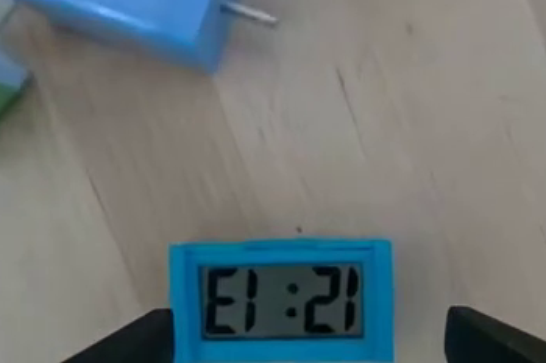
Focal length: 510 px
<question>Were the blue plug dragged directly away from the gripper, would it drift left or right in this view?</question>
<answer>Left.</answer>
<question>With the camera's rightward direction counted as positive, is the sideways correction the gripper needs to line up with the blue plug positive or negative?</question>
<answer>Negative.</answer>
